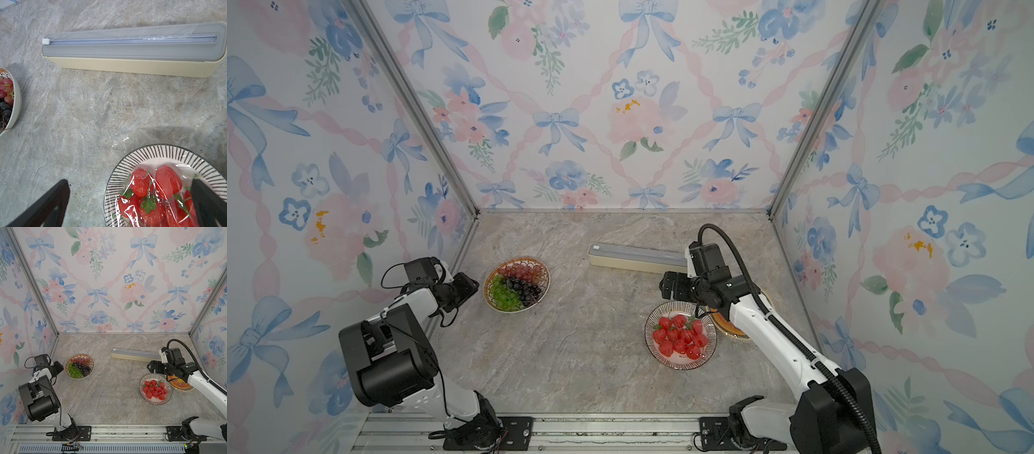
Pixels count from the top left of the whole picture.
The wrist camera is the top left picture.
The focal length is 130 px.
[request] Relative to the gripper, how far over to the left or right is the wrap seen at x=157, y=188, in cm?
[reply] Right 3.7 centimeters
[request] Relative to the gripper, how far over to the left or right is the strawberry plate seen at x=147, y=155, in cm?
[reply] Right 2.5 centimeters
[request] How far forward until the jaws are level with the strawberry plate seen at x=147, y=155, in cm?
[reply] 10.6 centimeters
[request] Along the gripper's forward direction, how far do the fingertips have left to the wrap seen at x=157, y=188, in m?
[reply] 0.066 meters
